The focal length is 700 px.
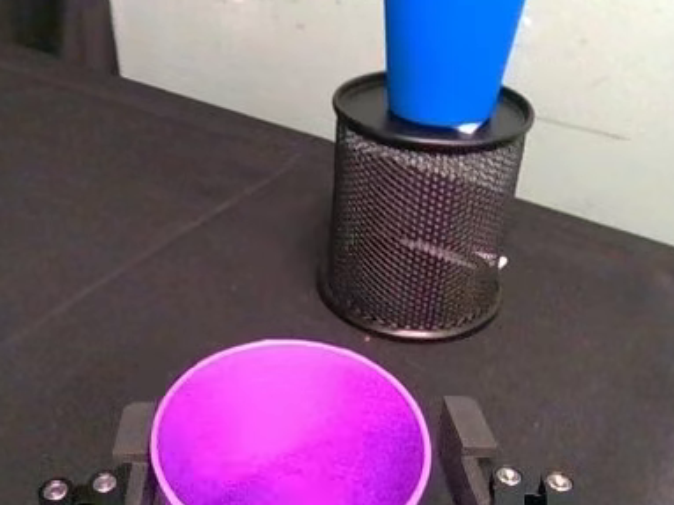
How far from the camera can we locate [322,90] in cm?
83.4

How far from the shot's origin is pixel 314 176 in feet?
1.49

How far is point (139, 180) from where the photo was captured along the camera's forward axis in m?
0.43

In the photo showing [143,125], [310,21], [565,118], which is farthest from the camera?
[310,21]

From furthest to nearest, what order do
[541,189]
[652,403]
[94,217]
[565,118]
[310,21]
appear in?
[310,21]
[541,189]
[565,118]
[94,217]
[652,403]

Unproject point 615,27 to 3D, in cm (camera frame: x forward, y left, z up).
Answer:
(62.4, -24.1, 19.8)

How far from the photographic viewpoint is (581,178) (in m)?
0.71

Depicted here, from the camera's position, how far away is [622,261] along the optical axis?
0.39 metres

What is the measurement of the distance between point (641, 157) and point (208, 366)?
586mm

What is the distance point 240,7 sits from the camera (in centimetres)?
84.8

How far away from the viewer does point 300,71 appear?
839 mm

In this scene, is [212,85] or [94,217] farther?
[212,85]

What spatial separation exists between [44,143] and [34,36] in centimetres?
52.5

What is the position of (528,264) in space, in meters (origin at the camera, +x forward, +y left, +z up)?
(0.383, -0.100, -0.006)

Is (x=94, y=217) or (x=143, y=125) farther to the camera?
(x=143, y=125)

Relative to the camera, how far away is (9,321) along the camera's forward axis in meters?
0.31

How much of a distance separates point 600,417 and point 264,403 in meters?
0.16

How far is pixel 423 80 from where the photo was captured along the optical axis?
0.28 meters

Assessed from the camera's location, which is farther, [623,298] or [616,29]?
[616,29]

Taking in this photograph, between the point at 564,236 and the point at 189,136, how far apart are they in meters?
0.26

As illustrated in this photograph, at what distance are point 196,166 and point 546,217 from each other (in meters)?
0.22

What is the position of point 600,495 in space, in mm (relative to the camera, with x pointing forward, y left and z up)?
(259, -90, -84)

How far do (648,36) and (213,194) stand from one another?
417 mm
